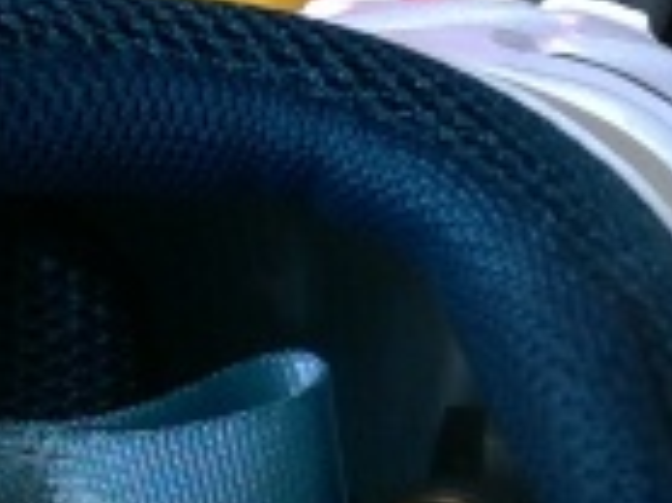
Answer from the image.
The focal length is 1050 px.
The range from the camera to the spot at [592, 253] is 0.071 m.
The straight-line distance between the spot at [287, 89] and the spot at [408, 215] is 0.012 m.
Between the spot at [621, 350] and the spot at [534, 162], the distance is 0.015 m.
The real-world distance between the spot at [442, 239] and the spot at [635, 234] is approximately 0.014 m.
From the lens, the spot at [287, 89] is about 0.078 m away.
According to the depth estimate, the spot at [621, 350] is 0.069 m from the camera.
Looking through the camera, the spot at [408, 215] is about 0.076 m away.
